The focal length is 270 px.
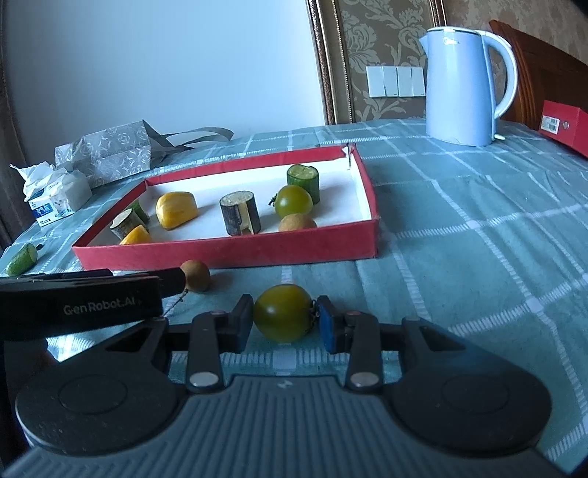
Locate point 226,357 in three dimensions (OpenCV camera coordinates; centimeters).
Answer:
(-3.4, 7.3, 14.9)

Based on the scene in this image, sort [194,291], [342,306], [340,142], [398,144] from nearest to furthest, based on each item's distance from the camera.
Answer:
[342,306] < [194,291] < [398,144] < [340,142]

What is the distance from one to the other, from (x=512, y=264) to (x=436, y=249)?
0.234 feet

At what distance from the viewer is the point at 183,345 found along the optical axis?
3.34 inches

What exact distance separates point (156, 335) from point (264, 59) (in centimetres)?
77.2

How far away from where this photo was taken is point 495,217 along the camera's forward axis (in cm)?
21.6

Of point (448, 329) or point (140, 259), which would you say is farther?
point (140, 259)

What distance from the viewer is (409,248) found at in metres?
0.207

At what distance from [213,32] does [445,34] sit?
60.2cm

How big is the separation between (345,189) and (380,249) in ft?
0.369

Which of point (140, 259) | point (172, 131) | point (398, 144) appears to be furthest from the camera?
point (172, 131)

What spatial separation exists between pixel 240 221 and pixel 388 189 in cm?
17.2

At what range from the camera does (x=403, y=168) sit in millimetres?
345

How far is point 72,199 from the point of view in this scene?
0.438 m

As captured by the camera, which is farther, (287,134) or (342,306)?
(287,134)

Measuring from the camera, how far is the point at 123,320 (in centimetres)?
10.1

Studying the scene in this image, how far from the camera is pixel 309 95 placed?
0.700 m

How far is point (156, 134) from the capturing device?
55.8 cm

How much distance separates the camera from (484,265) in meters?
0.171

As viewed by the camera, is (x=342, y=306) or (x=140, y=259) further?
(x=140, y=259)

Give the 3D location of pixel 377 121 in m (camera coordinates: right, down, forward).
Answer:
(0.227, -0.272, 0.601)

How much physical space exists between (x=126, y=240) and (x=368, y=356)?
0.816 ft

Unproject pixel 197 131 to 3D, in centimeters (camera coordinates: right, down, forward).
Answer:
(-21.4, -25.4, 62.1)
